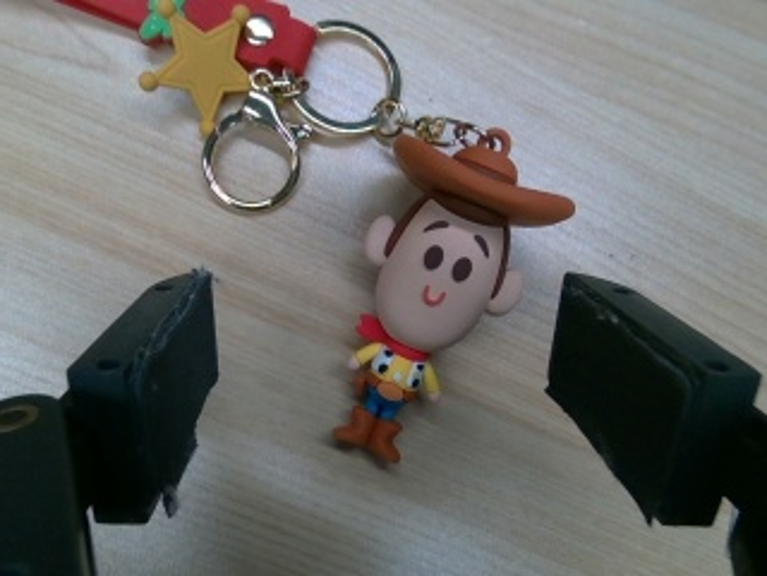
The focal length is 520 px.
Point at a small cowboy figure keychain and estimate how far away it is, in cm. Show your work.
Position in the image: (449, 282)
Opposite edges: (354, 384), (507, 138)
Span in the image = sqrt((507 - 354)^2 + (384 - 138)^2) = 290 px
Real span ≈ 6.5 cm
Distance from the camera = focal length * real span / span in the image = 520 * 6.5 / 290 = 11.7 cm
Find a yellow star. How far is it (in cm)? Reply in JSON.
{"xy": [202, 70], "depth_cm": 12.1}
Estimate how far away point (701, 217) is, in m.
0.142
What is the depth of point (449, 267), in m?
0.107
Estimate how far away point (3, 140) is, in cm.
12.2
